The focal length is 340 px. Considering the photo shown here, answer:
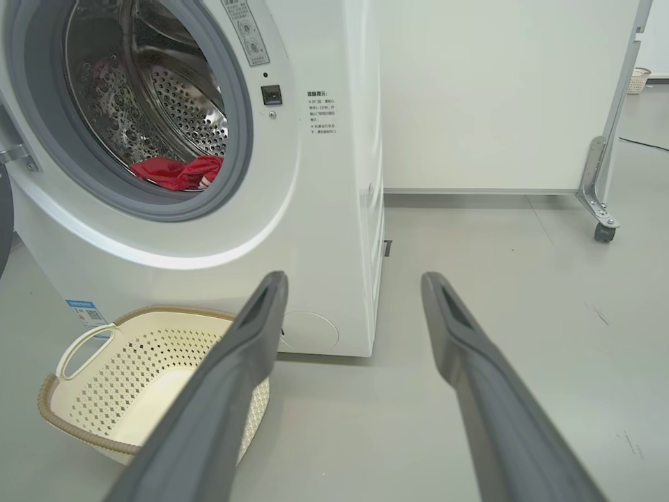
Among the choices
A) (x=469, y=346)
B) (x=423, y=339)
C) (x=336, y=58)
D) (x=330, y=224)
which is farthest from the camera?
(x=423, y=339)

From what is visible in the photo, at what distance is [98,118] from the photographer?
56.0cm

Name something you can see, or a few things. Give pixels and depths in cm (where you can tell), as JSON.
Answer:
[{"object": "wheeled metal stand", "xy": [598, 208], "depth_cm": 86.6}, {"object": "cream basket", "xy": [97, 348]}, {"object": "white panel", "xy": [494, 91], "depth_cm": 80.0}, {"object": "white washing machine", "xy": [327, 208], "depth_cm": 42.0}]

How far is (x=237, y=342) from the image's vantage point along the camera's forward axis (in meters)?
0.072

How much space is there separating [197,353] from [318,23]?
52.8 cm

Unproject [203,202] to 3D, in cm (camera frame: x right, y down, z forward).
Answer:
(-17.3, -6.4, 45.7)

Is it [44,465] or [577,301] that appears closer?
[44,465]

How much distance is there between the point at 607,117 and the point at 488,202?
1.154 ft

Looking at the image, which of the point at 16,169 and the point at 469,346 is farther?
the point at 16,169

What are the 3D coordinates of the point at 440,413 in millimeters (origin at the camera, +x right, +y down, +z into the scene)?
(157, 242, 510)

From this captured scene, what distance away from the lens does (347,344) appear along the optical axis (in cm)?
55.9

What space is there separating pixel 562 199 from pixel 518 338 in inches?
24.20

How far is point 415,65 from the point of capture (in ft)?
2.621

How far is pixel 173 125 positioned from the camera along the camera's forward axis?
2.493 ft

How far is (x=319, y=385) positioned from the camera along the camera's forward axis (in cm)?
56.5

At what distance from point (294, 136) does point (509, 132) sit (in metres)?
0.689

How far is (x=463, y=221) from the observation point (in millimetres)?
961

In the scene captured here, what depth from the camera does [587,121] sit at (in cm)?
79.8
